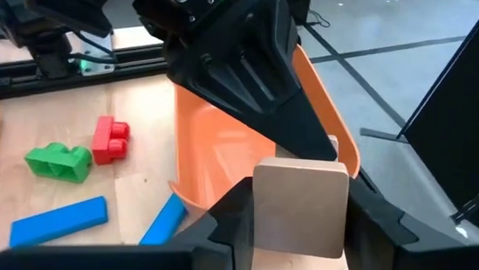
Figure out the length of the red block at 109,143. [centimeters] Reply in plain English.
It measures roughly 6.5cm.
how wide is the blue bar block at 42,228, more than 2cm? (Y/N)
Y
Distance from camera: which is greater, the blue bar block at 42,228 or the red block at 109,143? Reply in plain English.
The red block is further away.
Distance, the red block at 109,143 to the blue bar block at 42,228 in centimeters? Reply in plain English.
Roughly 11.8cm.
